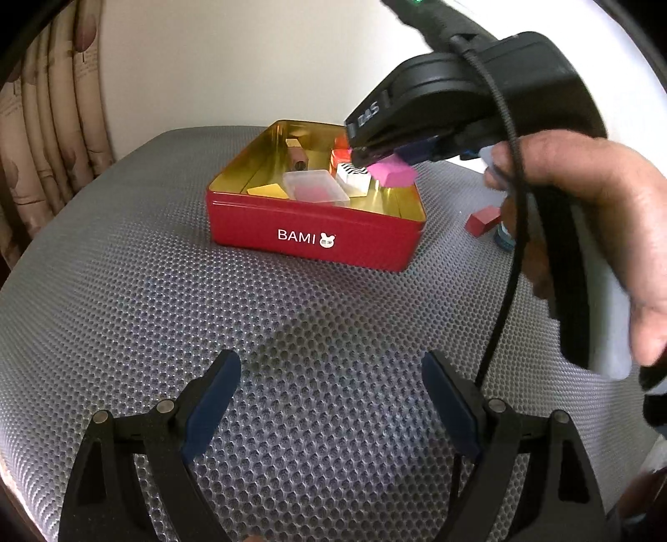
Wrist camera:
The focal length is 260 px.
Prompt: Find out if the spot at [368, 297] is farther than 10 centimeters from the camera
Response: yes

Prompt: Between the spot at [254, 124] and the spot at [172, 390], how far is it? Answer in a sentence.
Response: That's roughly 52.7 centimeters.

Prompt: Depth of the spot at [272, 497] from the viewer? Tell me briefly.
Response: 9.7 centimeters, roughly.

